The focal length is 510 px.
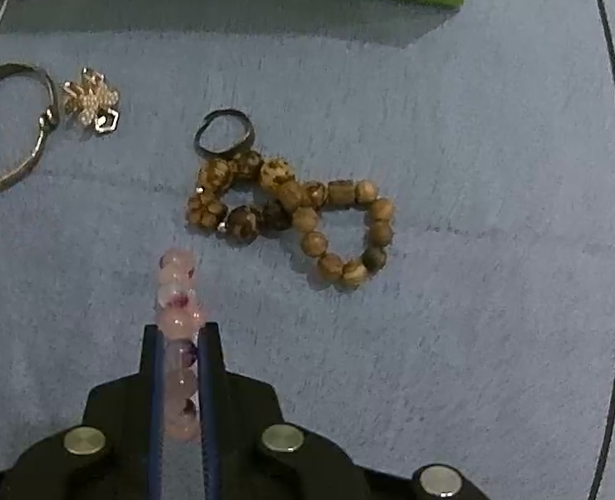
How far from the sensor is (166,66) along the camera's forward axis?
18.8cm

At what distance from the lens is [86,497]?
6.6 cm

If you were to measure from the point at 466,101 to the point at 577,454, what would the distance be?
0.13m

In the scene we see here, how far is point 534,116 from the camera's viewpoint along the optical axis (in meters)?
0.17

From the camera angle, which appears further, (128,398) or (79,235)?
(79,235)

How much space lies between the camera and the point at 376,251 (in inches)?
6.41

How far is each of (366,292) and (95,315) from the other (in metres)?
0.10

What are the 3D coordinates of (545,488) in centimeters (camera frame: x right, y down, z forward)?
(8.7, 8.1, 15.0)

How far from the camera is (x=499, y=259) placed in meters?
0.17

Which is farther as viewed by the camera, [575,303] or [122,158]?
[122,158]

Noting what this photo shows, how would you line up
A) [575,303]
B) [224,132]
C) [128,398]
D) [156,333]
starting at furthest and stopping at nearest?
[224,132] → [575,303] → [156,333] → [128,398]

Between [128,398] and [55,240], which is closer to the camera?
[128,398]

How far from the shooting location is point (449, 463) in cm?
15.4

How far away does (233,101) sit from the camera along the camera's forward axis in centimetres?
18.3

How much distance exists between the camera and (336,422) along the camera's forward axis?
0.16 m

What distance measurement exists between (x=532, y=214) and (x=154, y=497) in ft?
0.49

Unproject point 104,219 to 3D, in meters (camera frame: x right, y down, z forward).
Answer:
(-0.075, -0.011, 0.178)

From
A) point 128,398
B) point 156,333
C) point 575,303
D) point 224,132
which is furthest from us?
point 224,132

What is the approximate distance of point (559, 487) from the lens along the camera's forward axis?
5.87 inches

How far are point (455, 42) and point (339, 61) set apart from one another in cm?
4.7

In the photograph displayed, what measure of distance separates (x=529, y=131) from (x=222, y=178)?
0.11 metres

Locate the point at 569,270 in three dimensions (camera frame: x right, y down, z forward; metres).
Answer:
(0.093, 0.009, 0.163)

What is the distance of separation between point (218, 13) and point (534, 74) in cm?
13.0
